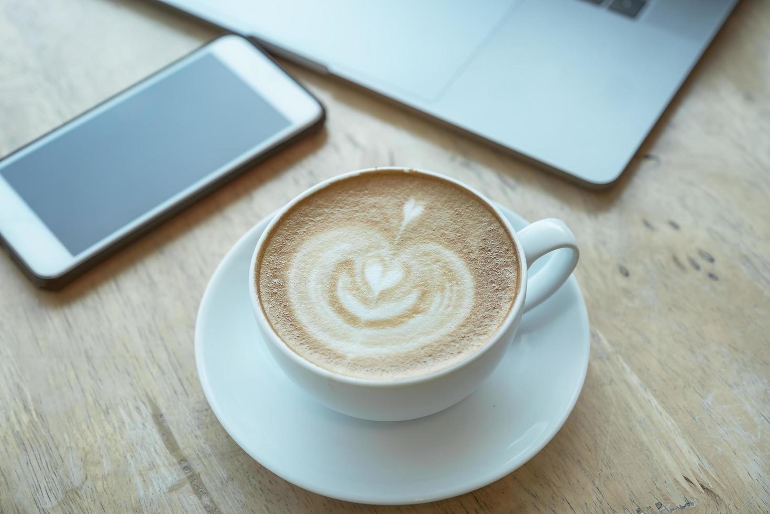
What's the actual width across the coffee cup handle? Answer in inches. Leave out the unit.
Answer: 0.8
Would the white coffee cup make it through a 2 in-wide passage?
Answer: nope
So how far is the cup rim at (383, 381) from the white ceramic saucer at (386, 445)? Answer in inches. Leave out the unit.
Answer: 1.6
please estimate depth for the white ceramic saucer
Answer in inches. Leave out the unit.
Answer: 14.7
